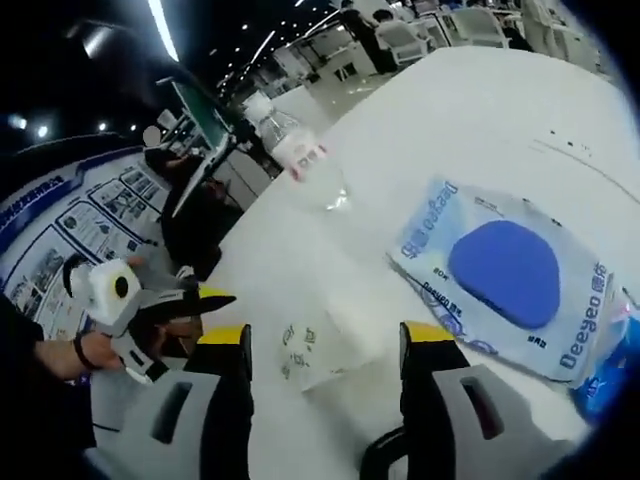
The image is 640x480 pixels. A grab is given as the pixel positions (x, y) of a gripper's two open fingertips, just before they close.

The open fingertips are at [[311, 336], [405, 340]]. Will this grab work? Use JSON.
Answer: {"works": false, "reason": "finger_hits_object"}

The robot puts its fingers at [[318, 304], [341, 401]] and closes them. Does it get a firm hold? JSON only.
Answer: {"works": true}

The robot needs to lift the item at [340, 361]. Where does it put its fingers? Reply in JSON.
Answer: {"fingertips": [[312, 309], [336, 397]]}

